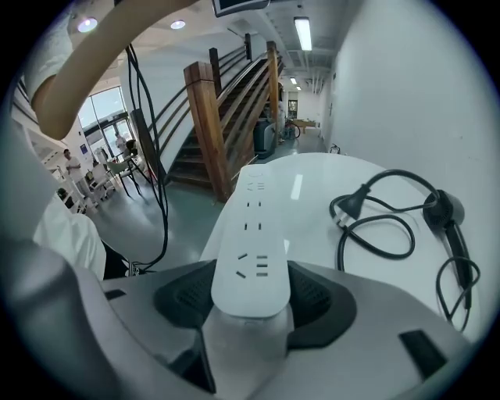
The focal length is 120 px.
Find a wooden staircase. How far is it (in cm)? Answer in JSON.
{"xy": [211, 117], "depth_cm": 76.2}
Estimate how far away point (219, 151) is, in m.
0.963
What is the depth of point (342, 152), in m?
1.269
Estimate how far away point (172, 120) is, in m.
1.541
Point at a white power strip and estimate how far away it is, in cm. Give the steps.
Position in the image: (254, 234)
Edge pixels: (221, 241), (283, 241)
Apparent span = 283 − 221 = 62 px
Real span ≈ 5.5 cm
Depth = focal length × real span / apparent span = 120 × 5.5 / 62 = 10.6 cm
